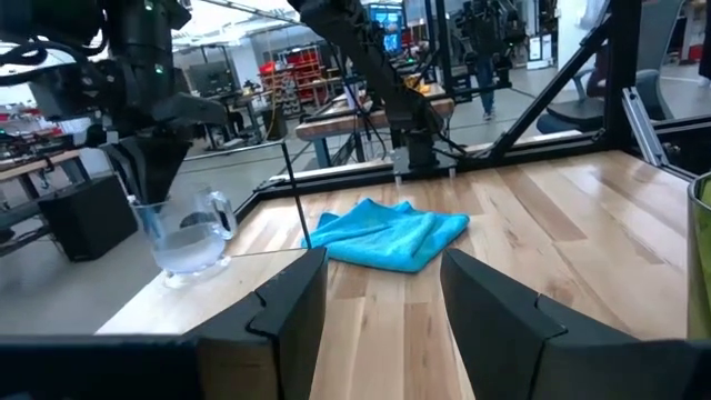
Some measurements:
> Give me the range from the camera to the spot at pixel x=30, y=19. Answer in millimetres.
Around 286 millimetres.
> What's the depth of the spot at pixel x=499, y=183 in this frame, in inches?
Around 25.2 inches.
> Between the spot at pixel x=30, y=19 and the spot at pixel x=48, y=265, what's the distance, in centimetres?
Around 404.3 centimetres.
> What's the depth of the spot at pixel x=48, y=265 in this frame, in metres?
Around 3.293 metres.
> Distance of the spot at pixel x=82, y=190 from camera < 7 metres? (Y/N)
Y.
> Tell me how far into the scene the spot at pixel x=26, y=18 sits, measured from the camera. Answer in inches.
Around 11.3 inches.
